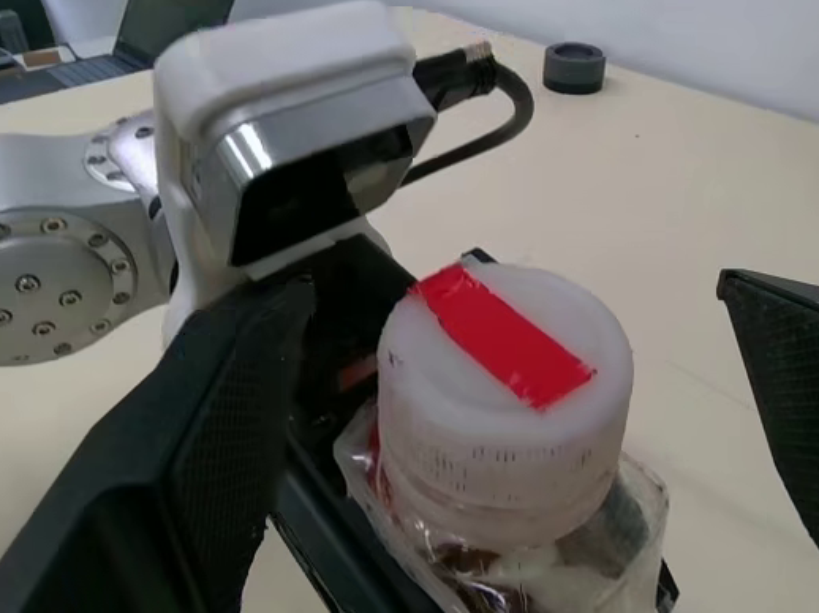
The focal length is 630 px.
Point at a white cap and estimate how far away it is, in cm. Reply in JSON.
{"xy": [506, 474], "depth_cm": 9.4}
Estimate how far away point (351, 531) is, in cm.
11.7
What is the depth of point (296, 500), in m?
0.123
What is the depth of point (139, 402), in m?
0.064
